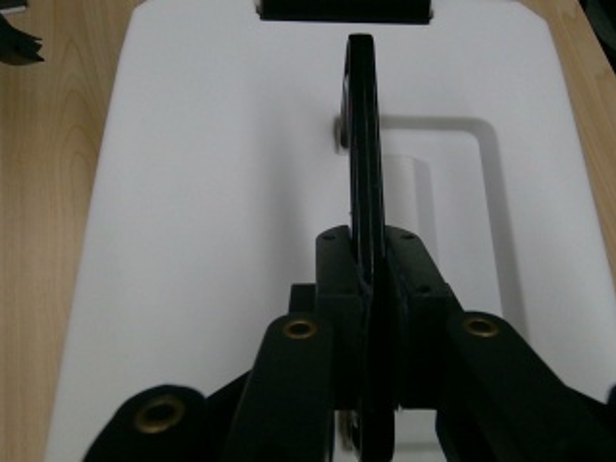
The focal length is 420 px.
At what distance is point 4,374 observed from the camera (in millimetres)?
251

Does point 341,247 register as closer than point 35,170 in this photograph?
Yes

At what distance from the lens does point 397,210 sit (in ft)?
0.52

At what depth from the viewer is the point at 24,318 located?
26.2 cm

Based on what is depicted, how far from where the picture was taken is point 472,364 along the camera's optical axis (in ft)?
0.20

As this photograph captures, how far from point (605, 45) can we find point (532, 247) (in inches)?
59.98

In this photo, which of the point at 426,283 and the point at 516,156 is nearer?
the point at 426,283

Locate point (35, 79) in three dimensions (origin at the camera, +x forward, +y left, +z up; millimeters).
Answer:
(314, 198, 110)

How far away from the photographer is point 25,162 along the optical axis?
0.29 m

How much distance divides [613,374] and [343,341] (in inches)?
3.93

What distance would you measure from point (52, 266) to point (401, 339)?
26.6cm

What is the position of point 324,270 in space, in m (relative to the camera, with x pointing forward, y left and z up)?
(0.086, -0.003, -0.008)

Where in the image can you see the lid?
[214,193]

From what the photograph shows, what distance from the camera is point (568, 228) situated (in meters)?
0.15

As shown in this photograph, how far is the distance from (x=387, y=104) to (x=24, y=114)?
27.0 centimetres

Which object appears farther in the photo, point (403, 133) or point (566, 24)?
point (566, 24)

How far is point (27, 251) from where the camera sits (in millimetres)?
275

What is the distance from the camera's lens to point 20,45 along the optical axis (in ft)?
0.67
